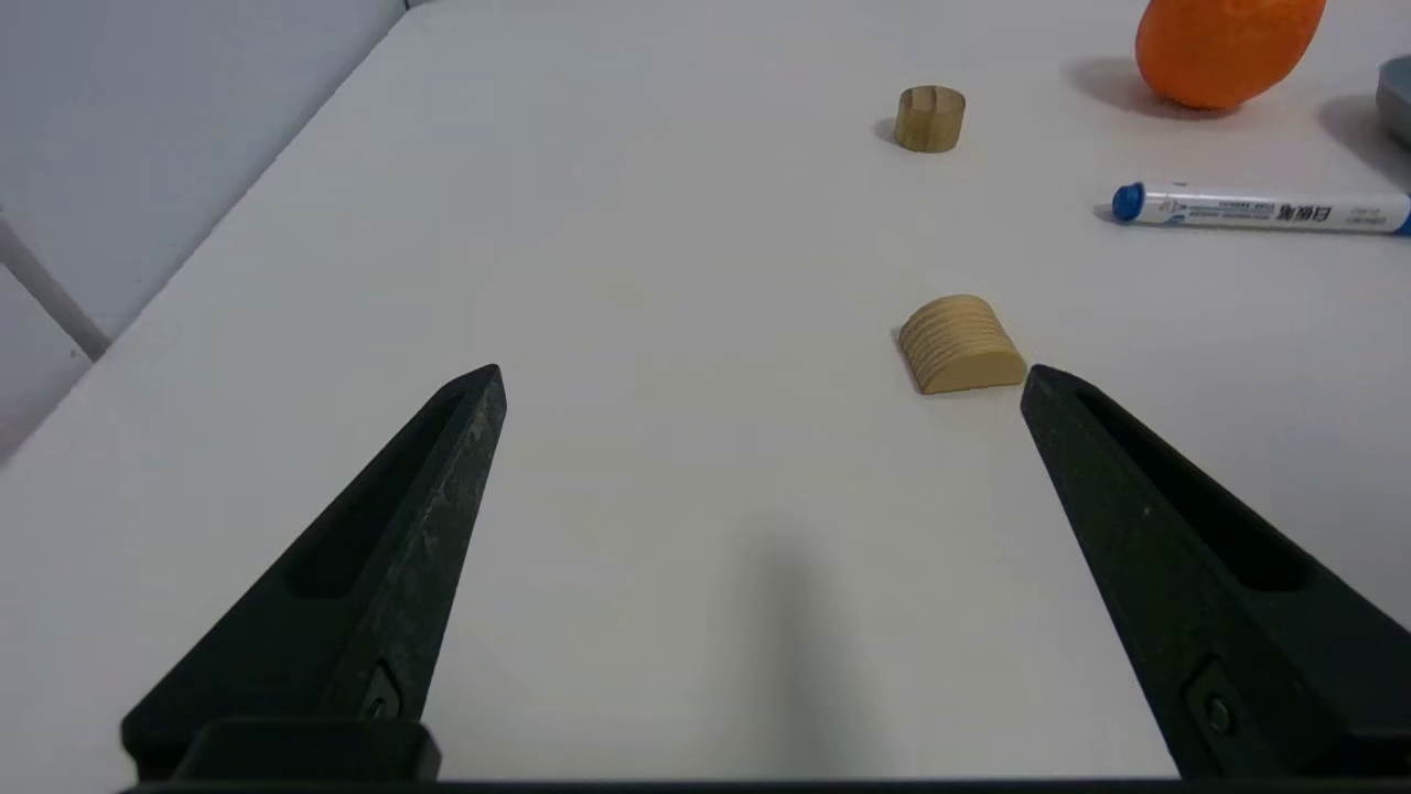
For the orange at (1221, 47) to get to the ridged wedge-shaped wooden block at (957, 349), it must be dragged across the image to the left.
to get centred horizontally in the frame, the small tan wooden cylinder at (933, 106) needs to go left.
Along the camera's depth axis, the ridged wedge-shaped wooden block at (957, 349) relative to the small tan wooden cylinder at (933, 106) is closer.
